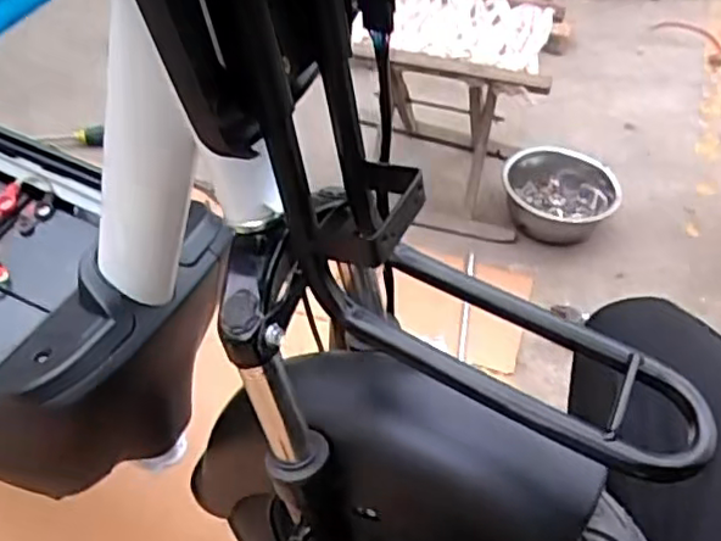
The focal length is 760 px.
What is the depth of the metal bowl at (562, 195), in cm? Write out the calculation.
Edge pixels: (505, 193), (622, 193)
Physical size ≈ 18.7 cm
Size in pixels = 622 - 505 = 117 px
Distance from the camera = focal length × physical size / size in pixels = 760 × 18.7 / 117 = 121.5 cm
